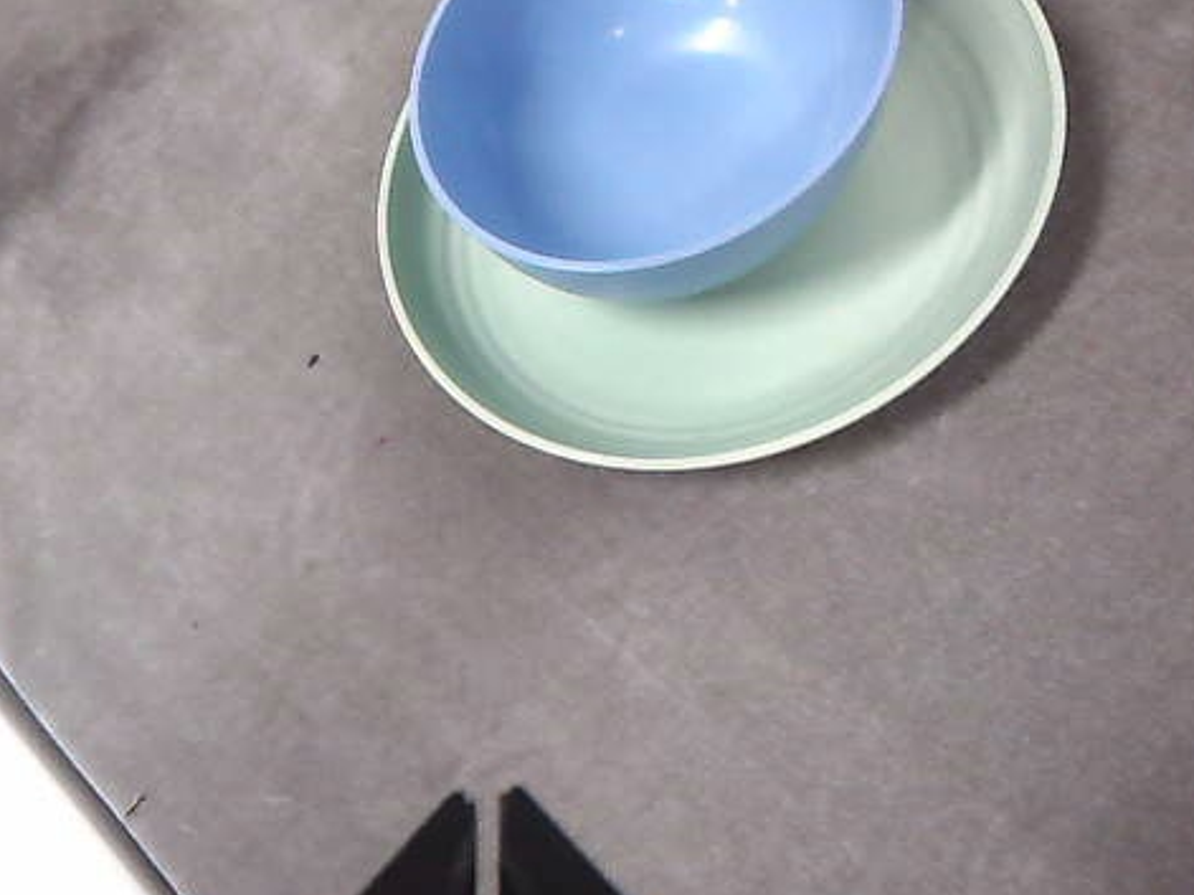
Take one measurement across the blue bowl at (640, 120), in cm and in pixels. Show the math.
Physical size: about 13.0 cm
Edges: (411, 124), (870, 124)
Size in the image = 870 - 411 = 459 px
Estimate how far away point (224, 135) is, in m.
0.438
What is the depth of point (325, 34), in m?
0.436
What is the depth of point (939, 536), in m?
0.306
